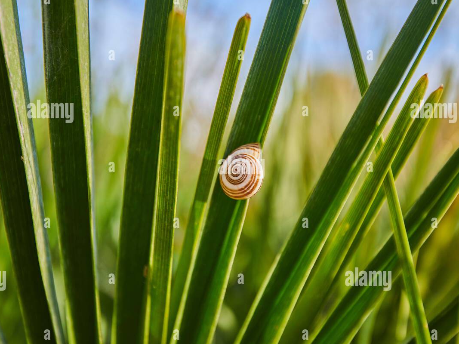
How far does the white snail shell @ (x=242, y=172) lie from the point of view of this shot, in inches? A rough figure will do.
~4 inches
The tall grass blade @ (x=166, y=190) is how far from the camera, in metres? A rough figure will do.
~0.09 metres
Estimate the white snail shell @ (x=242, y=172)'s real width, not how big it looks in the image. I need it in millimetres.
~11 millimetres
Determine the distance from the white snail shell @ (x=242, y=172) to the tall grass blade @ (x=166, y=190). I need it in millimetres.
~21 millimetres
